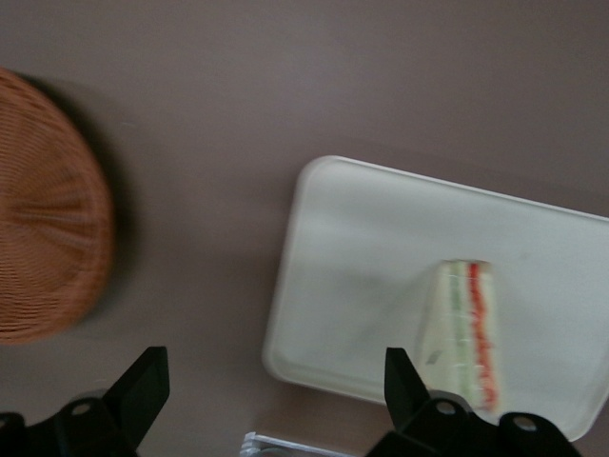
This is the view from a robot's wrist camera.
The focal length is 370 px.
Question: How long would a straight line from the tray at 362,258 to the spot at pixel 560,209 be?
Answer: Somewhere around 20.0 cm.

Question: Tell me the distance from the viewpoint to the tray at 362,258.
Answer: I'd say 39.2 cm.

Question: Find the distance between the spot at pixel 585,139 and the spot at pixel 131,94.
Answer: Roughly 43.8 cm in a straight line.

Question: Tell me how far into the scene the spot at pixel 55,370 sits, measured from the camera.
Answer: Around 46.6 cm.

